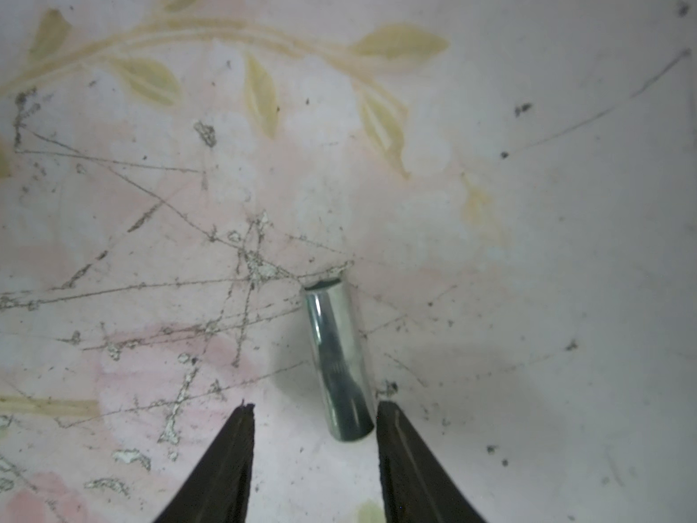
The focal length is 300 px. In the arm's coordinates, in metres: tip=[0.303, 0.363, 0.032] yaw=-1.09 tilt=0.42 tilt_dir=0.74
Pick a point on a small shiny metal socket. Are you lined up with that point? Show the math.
Small shiny metal socket: at (335, 358)
Where the gripper would land: (317, 402)
Error right in the image: about 0.007 m
Error up in the image: about 0.017 m
Image right, in the arm's axes = (cos(yaw), sin(yaw)) = (cos(-1.09), sin(-1.09)) = (0.462, -0.887)
Image up, in the arm's axes = (-sin(yaw), cos(yaw)) = (0.887, 0.462)
Move = error right * image right + error up * image up = 0.007 * (0.462, -0.887) + 0.017 * (0.887, 0.462) = (0.018, 0.002) m
Goal = tip + move = (0.303, 0.363) + (0.018, 0.002) = (0.321, 0.365) m
Length of the move = sqrt(0.018^2 + 0.002^2) = 0.018 m
Lined up (within 0.02 m)? 0.018 < 0.02, so yes
